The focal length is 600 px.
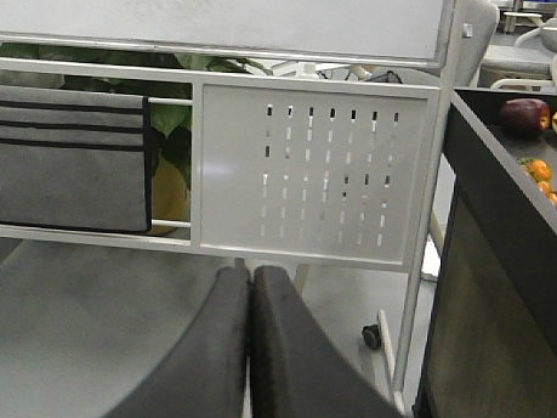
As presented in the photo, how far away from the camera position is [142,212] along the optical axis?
122.5 cm

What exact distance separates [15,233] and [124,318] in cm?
51.2

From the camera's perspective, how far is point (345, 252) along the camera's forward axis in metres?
1.251

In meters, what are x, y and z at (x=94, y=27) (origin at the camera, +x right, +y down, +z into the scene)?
(-0.340, -0.334, 1.073)

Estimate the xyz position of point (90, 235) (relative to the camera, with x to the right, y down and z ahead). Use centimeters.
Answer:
(-39.7, 5.5, 126.0)

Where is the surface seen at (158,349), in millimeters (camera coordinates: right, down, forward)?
(-314, 364, 1589)

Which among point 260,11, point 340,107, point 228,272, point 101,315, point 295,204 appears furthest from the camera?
point 101,315

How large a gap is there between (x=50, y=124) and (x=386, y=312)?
43.36 inches

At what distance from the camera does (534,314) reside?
2.292 feet

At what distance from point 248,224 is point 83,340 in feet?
2.155

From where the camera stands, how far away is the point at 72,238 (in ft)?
4.121

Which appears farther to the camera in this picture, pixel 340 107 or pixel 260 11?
pixel 340 107

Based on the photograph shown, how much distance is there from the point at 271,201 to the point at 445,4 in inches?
19.26

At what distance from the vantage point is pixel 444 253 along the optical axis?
49.26 inches

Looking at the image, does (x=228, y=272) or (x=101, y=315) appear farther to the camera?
(x=101, y=315)

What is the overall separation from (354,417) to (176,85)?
1.209 metres

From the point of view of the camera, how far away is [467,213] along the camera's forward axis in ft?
3.671

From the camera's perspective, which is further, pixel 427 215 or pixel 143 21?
pixel 427 215

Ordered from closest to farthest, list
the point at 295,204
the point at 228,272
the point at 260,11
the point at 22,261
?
the point at 228,272, the point at 260,11, the point at 295,204, the point at 22,261

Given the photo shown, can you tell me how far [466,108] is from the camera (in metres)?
1.056

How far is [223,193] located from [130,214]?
0.199 metres

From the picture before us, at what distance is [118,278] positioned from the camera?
1868mm

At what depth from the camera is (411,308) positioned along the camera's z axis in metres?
1.287
